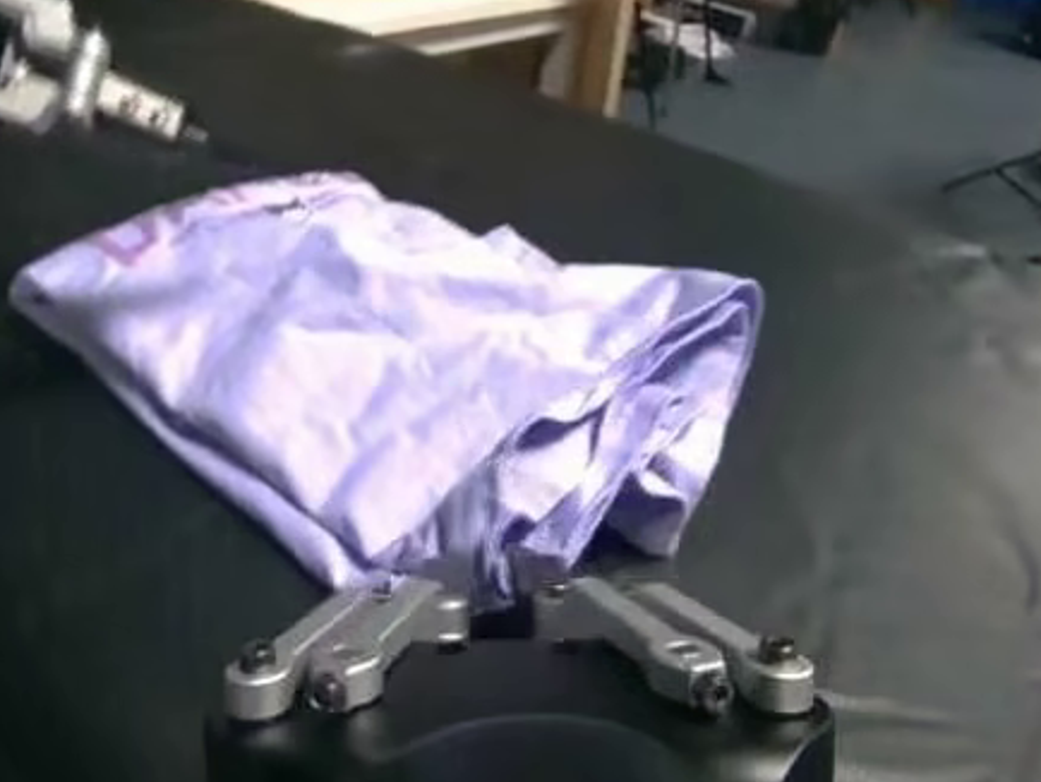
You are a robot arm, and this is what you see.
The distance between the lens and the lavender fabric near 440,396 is 28.5 cm.
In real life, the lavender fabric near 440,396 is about 28.8 cm long.
